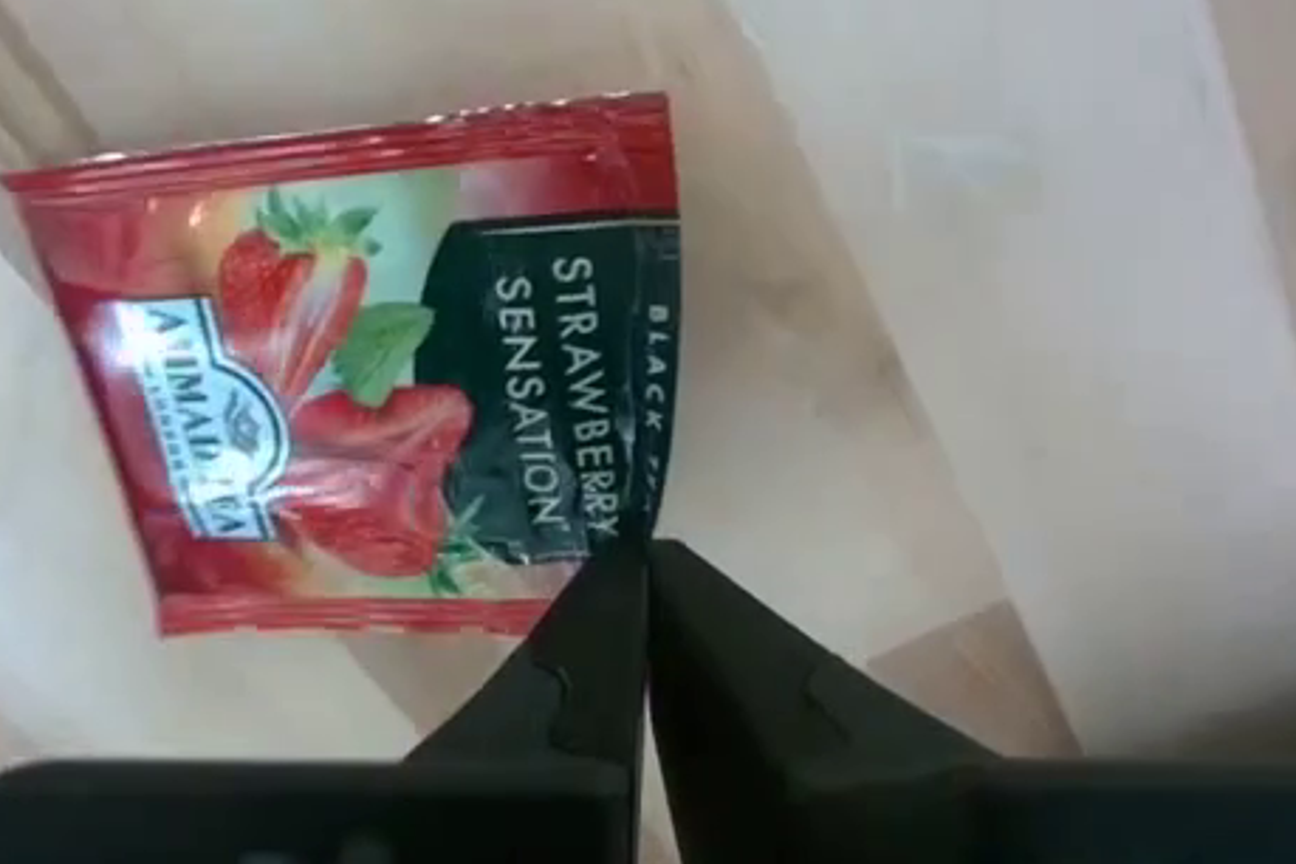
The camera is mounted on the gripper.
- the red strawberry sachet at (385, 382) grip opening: 68 millimeters
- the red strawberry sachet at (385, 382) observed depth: 105 millimeters
